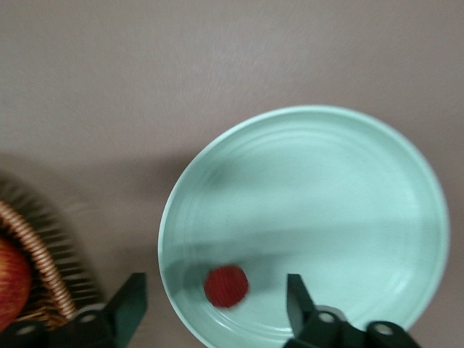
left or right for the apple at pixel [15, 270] Left.
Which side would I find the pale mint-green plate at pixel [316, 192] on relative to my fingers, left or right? Right.
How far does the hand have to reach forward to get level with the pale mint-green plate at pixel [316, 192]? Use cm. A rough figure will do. 4 centimeters.
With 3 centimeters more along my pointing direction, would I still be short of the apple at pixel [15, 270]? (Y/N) N.
